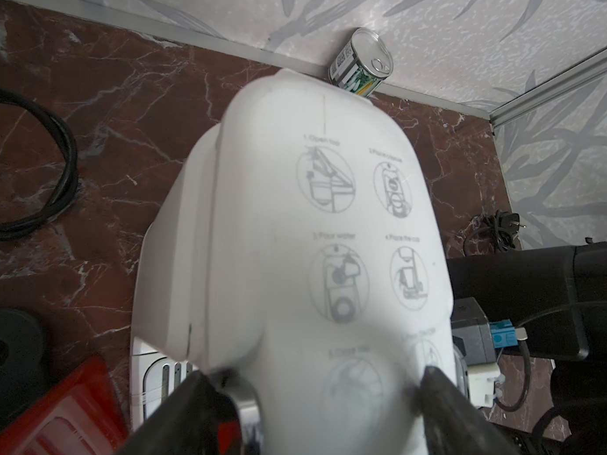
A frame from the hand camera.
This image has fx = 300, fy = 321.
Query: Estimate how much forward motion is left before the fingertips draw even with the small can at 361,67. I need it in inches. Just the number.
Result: 15.2
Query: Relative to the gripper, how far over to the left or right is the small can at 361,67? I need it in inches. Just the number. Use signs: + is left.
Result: -2.6
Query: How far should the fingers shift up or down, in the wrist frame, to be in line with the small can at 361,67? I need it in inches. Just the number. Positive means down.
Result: -3.0
